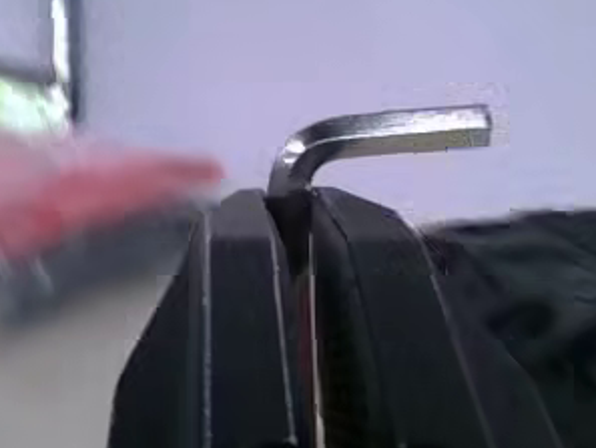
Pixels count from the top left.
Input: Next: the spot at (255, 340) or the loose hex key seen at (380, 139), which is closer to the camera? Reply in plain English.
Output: The spot at (255, 340) is closest.
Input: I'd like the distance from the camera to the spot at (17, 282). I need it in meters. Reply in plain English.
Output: Around 0.474 m.
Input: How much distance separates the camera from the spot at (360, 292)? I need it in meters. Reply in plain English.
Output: Roughly 0.072 m.
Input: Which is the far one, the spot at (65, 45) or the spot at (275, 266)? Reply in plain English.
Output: The spot at (65, 45) is further.
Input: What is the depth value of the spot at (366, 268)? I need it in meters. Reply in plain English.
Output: Maybe 0.074 m.
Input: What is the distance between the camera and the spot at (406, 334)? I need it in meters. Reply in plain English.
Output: 0.068 m from the camera.
